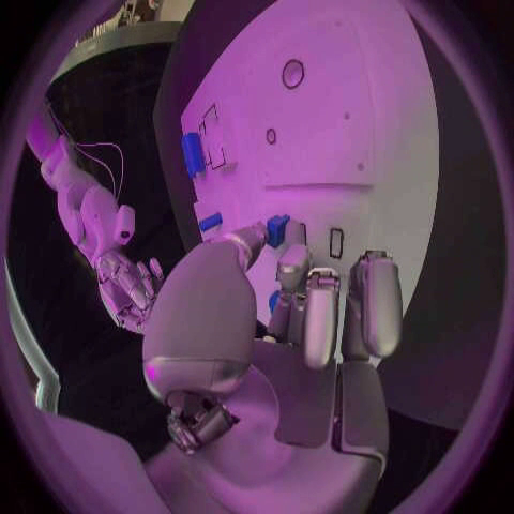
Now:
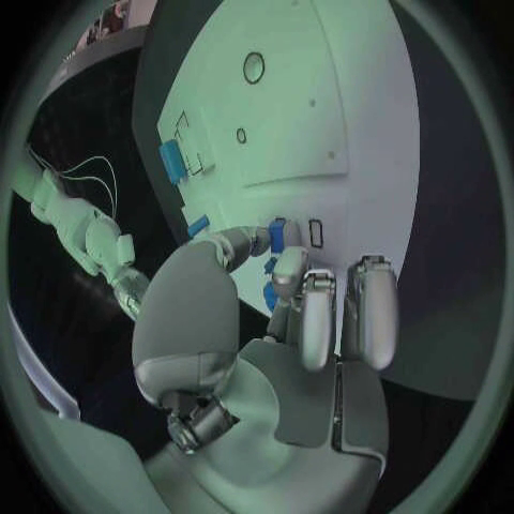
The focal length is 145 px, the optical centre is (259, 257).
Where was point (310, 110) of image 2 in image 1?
[343, 122]
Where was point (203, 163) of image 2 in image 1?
[227, 158]
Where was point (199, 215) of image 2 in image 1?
[212, 212]
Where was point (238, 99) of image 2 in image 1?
[272, 100]
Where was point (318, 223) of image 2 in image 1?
[340, 232]
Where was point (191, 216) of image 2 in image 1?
[202, 212]
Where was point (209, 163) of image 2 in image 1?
[232, 159]
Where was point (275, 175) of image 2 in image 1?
[302, 178]
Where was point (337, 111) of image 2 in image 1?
[368, 128]
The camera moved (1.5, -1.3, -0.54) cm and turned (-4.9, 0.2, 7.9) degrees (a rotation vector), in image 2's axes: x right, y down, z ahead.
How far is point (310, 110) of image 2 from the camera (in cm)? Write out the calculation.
Match in image 1: (343, 122)
Lens distortion: too large to triangulate
Depth ≈ 7.7 cm
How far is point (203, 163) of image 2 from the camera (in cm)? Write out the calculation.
Match in image 1: (227, 158)
Lens distortion: too large to triangulate
Depth ≈ 16.2 cm
